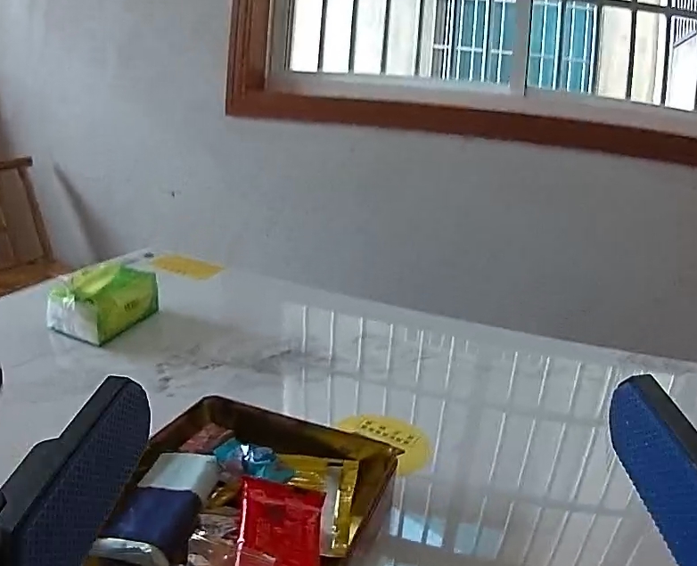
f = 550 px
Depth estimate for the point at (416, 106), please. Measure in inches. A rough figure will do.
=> 49 in
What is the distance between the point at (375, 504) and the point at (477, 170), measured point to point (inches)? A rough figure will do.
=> 41 in
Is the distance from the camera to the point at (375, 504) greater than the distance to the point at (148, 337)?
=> No
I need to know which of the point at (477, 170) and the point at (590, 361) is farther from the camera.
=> The point at (477, 170)
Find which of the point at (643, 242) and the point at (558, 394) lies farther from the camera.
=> The point at (643, 242)
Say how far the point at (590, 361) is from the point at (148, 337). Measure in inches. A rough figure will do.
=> 22 in
